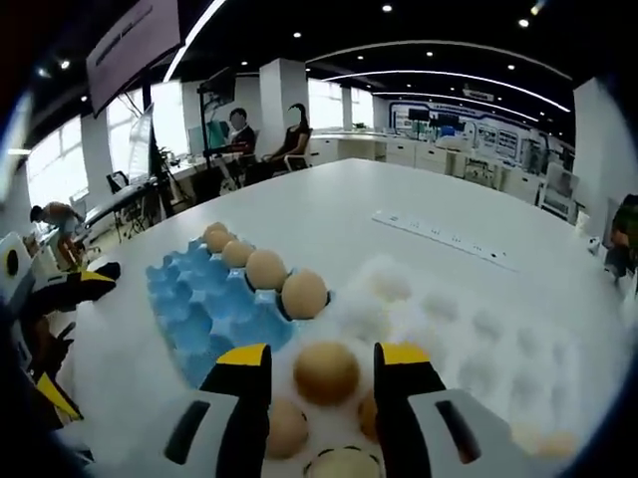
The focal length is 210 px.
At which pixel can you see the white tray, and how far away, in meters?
(469,338), 0.132 meters

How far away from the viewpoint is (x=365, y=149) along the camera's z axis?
3.320 metres

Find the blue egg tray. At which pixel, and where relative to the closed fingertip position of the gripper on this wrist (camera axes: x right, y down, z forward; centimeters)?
(204, 304), offset (-12.2, -0.1, 4.4)

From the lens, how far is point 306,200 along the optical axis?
497 mm

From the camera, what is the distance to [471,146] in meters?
2.084

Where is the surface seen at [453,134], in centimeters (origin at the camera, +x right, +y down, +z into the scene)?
(207.7, -178.1, 251.8)

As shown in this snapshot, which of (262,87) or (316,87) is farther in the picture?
(316,87)

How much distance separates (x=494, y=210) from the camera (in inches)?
17.49

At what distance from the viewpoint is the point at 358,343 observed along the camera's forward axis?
14.4 cm

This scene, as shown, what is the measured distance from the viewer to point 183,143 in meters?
3.311

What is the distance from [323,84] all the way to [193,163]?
193.24 inches

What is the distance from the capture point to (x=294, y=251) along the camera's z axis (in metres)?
0.311

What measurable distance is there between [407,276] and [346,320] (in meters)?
0.085

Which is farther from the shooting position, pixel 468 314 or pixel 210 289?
pixel 210 289

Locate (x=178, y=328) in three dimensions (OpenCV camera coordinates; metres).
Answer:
(-0.134, 0.076, 0.154)

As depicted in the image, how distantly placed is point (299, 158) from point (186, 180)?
1364 mm

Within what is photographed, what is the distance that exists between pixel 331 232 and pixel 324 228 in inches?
0.73

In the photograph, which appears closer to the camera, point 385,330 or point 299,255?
point 385,330

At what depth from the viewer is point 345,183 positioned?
618 mm
